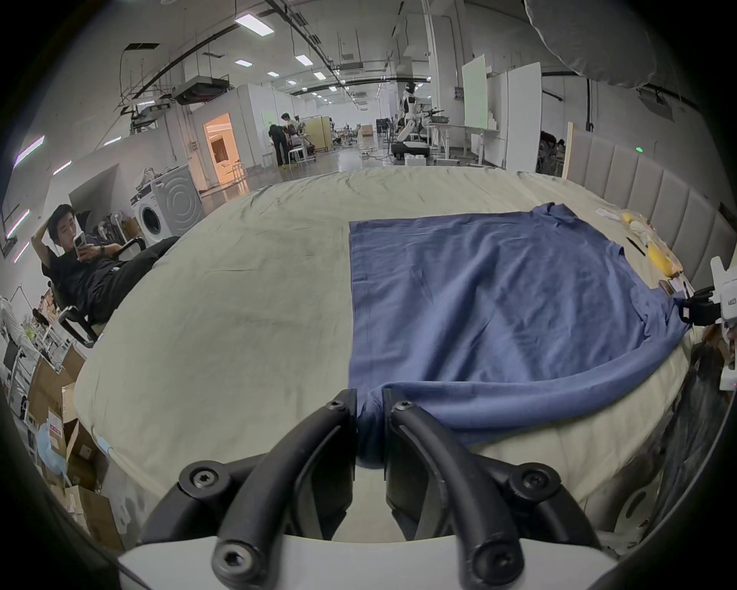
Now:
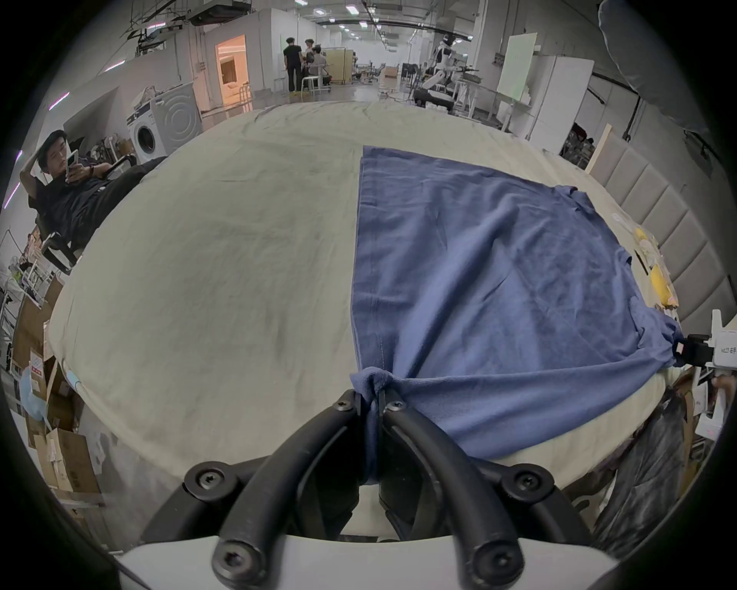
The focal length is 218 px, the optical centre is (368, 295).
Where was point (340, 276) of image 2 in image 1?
[343, 350]
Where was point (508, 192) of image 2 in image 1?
[487, 233]
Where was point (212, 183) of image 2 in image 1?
[221, 273]
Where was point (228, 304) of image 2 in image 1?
[251, 383]
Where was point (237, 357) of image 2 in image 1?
[264, 426]
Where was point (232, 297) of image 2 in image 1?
[254, 377]
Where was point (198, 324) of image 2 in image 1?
[227, 401]
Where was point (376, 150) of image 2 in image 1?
[361, 224]
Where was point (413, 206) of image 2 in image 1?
[400, 273]
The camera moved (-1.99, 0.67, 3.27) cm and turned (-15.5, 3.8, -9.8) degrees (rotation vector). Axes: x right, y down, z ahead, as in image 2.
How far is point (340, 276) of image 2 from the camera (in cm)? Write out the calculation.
In image 1: (343, 350)
Lens distortion: small
Corrected for the turn = (343, 350) rotated by (15.5, -3.8, 9.8) degrees = (325, 284)
Shift in x = 325 - 340 = -15 px
Pixels from centre = 325 - 368 = -43 px
Depth = (focal length × move right - pixels from centre × move ahead) / shift = (218 × (-1.99) - (-43) × 3.27) / (-15) = (-433.82 - (-140.61)) / (-15) = -293.21 / (-15) = 19.5 cm
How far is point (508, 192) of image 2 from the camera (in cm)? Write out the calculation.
In image 1: (487, 233)
Lens distortion: too large to triangulate
Depth by eye ≈ 30.3 cm
